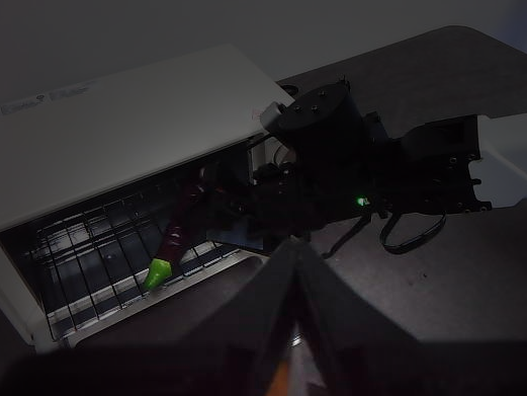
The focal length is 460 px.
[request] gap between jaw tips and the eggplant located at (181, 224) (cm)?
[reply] 41.8 cm
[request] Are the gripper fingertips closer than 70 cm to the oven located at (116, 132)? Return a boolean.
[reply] true
